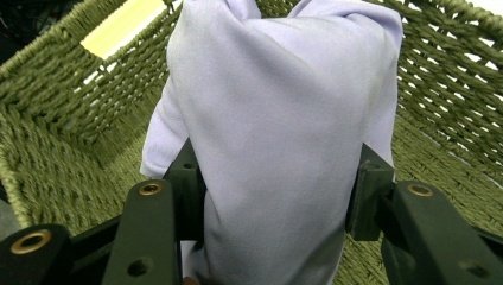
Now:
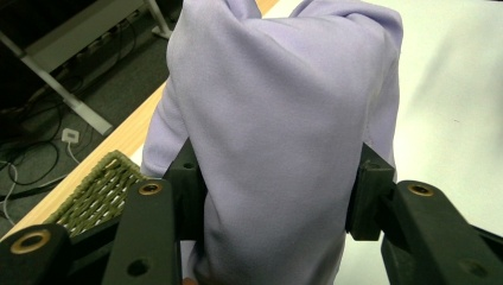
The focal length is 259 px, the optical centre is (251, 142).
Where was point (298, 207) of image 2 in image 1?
moved
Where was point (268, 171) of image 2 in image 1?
moved
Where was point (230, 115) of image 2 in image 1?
moved
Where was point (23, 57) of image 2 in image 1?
out of view
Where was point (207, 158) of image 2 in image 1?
moved
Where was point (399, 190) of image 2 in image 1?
on the gripper
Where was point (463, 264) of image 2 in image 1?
on the gripper
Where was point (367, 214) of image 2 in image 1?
on the gripper
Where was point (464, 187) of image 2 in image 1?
out of view
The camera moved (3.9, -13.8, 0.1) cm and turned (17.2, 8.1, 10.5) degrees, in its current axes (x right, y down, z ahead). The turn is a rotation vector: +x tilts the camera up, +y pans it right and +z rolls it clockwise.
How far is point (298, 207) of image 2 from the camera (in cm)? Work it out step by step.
In image 1: it moved, so can't triangulate
Depth by eye ≈ 7.3 cm
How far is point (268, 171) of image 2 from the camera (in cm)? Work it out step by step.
In image 1: it moved, so can't triangulate
Depth by eye ≈ 7.2 cm
